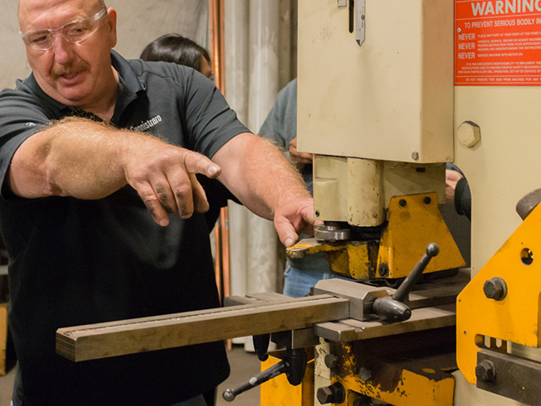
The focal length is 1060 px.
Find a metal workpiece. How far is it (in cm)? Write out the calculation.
Location: (196, 326)
Endpoints: (55, 346), (348, 303)
Size in the image = √((348 − 55)² + (346 − 303)²) = 296 px
True size ≈ 36.4 cm
Distance from the camera = focal length × true size ÷ size in the image = 1060 × 36.4 ÷ 296 = 130.4 cm
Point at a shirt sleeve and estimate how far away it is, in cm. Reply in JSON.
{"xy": [5, 134], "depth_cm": 158.4}
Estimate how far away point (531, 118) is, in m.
1.320
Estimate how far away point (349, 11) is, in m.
1.439
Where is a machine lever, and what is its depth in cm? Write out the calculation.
Location: (281, 367)
Endpoints: (222, 397), (307, 358)
Size in the image = √((307 − 222)² + (397 − 358)²) = 94 px
True size ≈ 12.6 cm
Distance from the camera = focal length × true size ÷ size in the image = 1060 × 12.6 ÷ 94 = 142.1 cm
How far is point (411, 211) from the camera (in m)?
1.451
